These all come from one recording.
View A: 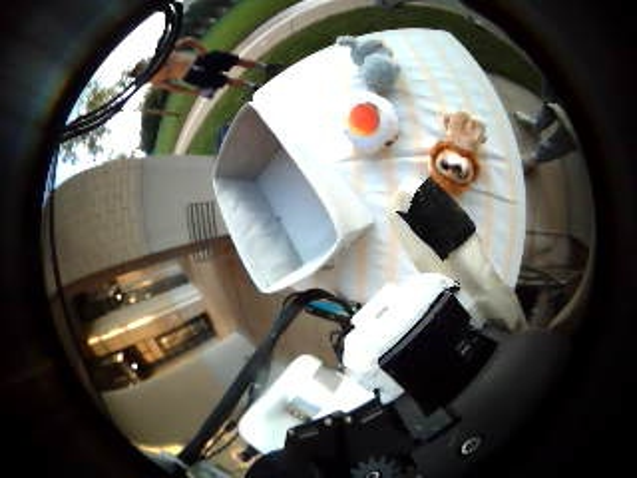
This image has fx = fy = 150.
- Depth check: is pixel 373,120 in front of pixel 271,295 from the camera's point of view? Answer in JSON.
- {"value": true}
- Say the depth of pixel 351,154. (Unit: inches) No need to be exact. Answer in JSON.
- {"value_in": 12}
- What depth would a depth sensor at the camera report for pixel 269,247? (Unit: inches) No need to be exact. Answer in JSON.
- {"value_in": 14}
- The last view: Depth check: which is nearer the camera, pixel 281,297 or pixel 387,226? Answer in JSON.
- {"value": "pixel 387,226"}
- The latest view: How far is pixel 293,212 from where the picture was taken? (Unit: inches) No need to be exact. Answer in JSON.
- {"value_in": 16}
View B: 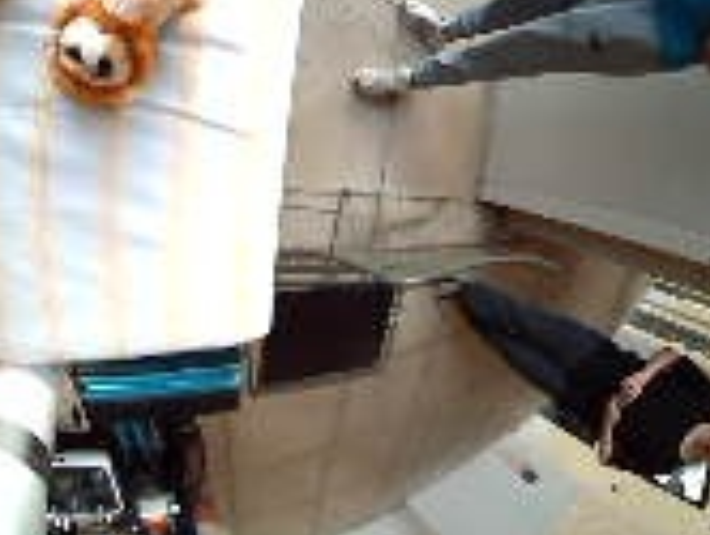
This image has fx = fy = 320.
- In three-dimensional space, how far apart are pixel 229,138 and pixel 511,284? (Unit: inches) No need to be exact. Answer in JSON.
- {"value_in": 89}
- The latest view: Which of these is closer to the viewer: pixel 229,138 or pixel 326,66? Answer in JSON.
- {"value": "pixel 229,138"}
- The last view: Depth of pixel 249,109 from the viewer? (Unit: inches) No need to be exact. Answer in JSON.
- {"value_in": 11}
